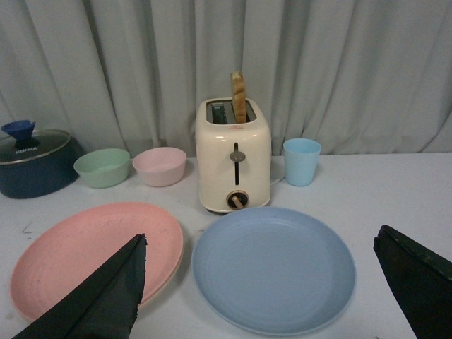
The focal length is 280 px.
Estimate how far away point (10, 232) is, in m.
0.51
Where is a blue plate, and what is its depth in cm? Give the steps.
Pixel: (273, 269)
Edge pixels: (202, 235), (344, 306)
Size in the image = sqrt((344 - 202)^2 + (306 - 235)^2) = 159 px
Real size: about 21.8 cm
Distance = focal length * real size / size in the image = 280 * 21.8 / 159 = 38.4 cm
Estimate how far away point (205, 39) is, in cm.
55.4
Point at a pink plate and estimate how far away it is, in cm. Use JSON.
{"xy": [78, 251], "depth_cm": 44.2}
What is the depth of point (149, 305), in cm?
37.1
